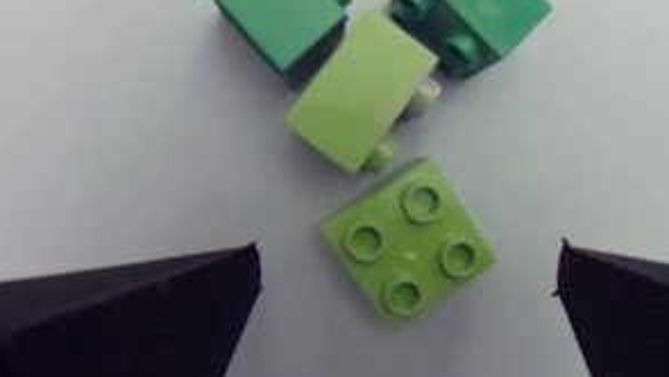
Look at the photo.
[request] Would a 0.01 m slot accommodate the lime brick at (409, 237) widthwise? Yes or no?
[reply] no
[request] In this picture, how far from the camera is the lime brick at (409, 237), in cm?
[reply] 12.0
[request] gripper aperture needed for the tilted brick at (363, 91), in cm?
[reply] 1.9
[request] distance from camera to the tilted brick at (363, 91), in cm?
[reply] 10.8
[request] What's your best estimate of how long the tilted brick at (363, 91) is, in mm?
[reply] 31
